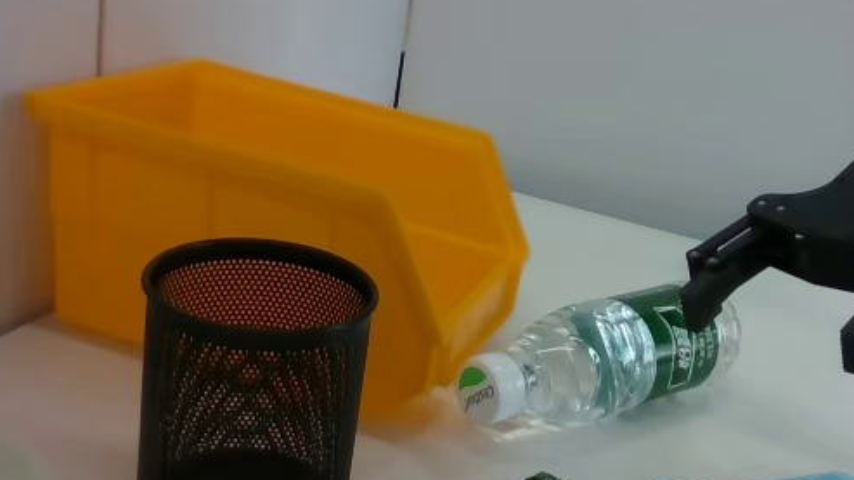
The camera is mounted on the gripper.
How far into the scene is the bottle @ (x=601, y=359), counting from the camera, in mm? about 511 mm
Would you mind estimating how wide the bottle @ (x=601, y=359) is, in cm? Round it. about 6 cm
